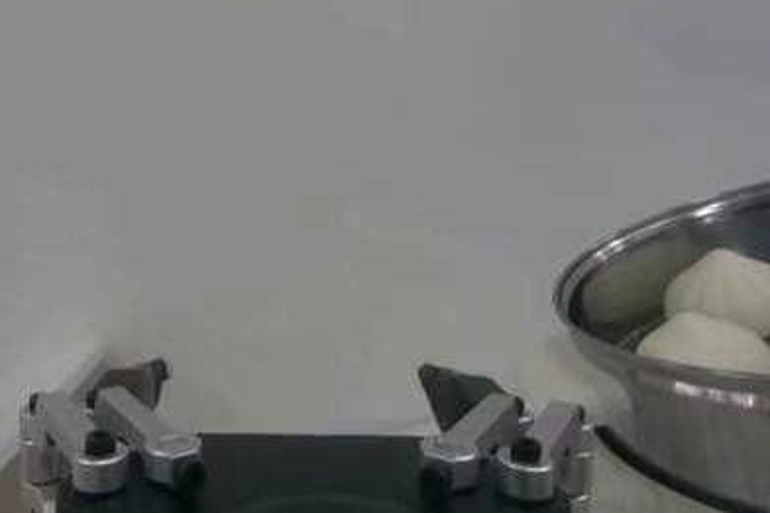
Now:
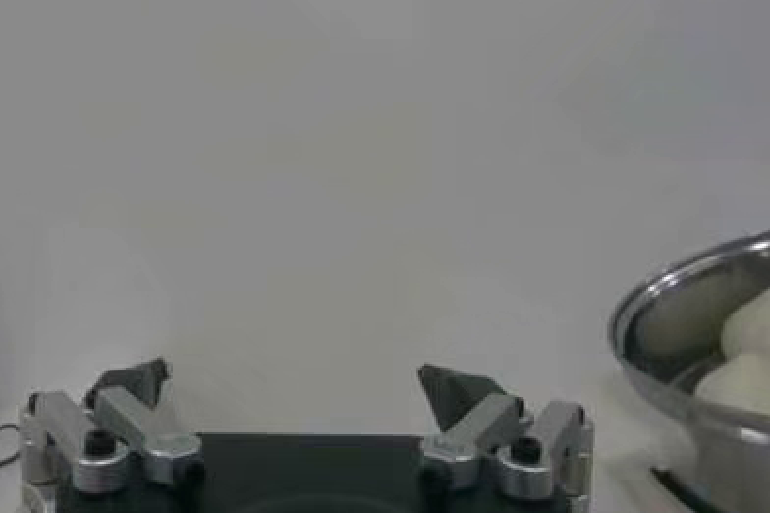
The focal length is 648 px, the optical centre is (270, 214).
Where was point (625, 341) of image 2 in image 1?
[570, 305]
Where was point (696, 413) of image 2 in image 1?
[635, 370]
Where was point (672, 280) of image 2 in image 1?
[619, 245]
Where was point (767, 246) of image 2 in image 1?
[709, 212]
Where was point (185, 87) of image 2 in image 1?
[143, 57]
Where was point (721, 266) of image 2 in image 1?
[666, 231]
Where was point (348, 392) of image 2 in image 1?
[308, 364]
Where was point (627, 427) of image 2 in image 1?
[565, 385]
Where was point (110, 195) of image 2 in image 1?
[68, 167]
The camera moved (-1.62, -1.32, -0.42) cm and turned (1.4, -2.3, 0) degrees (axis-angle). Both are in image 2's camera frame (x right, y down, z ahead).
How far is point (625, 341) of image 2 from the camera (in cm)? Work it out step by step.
Same point in image 1: (570, 305)
Lens distortion: small
With the camera's turn undone = (570, 305) rotated by (-1.4, 2.3, 0) degrees = (603, 323)
Disparity in x = 603 - 625 = -22 px
Pixels from centre = 603 - 270 = 333 px
Depth = (focal length · move right - pixels from centre · move ahead) / disparity = (648 · (-1.62) - 333 · (-0.42)) / (-22) = (-1049.76 - (-139.86)) / (-22) = -909.9 / (-22) = 41.4 cm
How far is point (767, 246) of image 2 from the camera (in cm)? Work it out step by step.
Same point in image 1: (709, 212)
Lens distortion: small
With the camera's turn undone = (709, 212) rotated by (-1.4, 2.3, 0) degrees = (748, 228)
Disparity in x = 748 - 767 = -19 px
Pixels from centre = 748 - 270 = 478 px
Depth = (focal length · move right - pixels from centre · move ahead) / disparity = (648 · (-1.62) - 478 · (-0.42)) / (-19) = (-1049.76 - (-200.76)) / (-19) = -849 / (-19) = 44.7 cm
